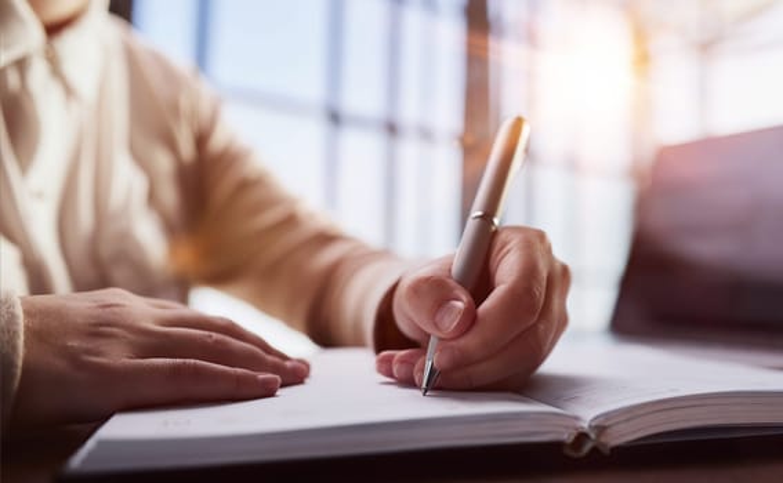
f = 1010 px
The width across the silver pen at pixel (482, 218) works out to 1.3 cm.
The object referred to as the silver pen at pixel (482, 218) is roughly 13.2 cm long.
